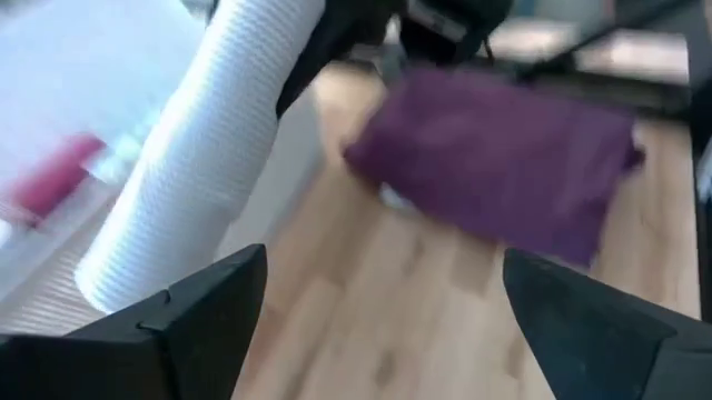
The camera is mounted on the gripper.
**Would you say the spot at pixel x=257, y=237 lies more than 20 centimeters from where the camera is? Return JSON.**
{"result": true}

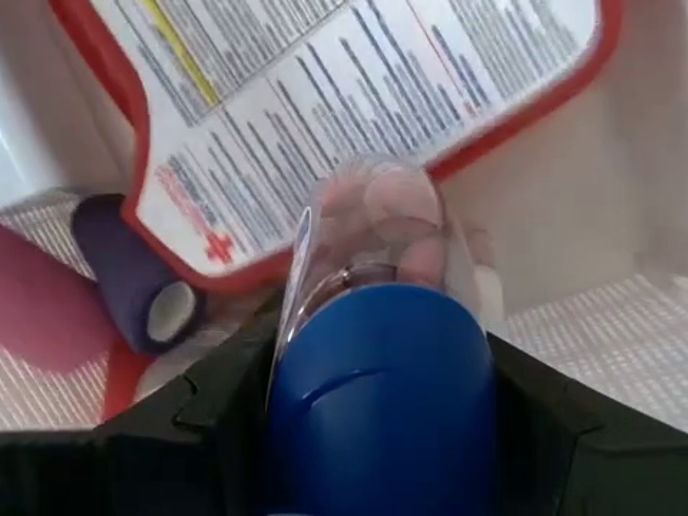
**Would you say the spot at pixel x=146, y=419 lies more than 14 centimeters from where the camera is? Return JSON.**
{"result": false}

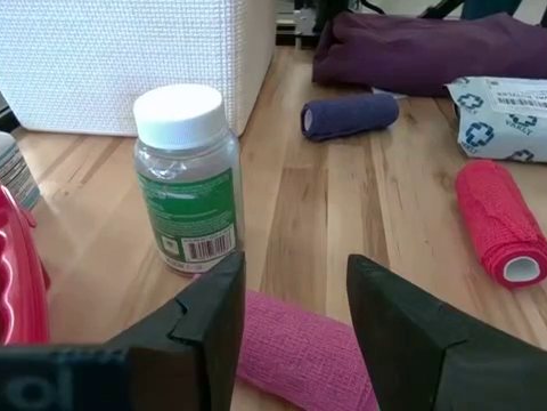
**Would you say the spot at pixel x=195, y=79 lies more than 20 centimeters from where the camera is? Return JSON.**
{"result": true}

